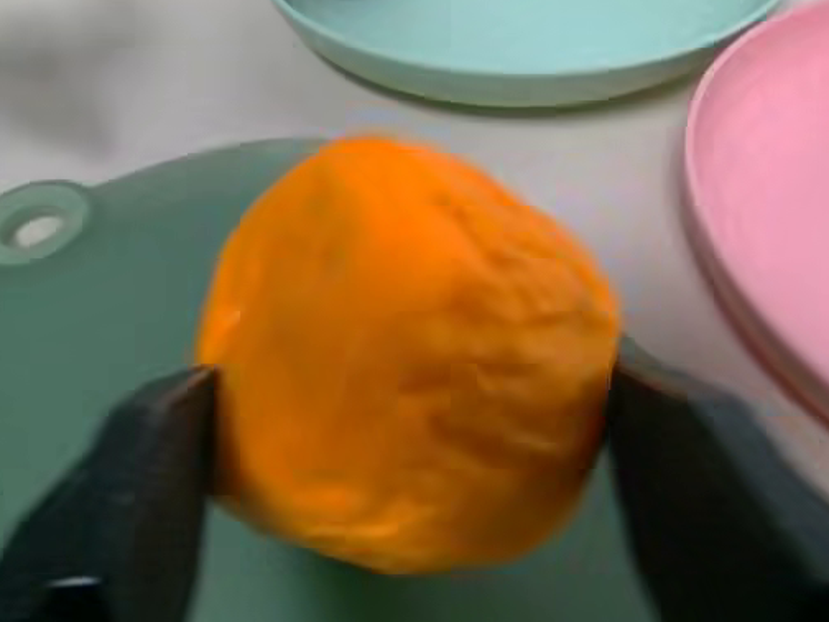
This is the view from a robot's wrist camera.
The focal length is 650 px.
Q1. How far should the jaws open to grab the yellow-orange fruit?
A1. 0.061 metres.

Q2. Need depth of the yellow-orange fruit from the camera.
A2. 0.075 metres.

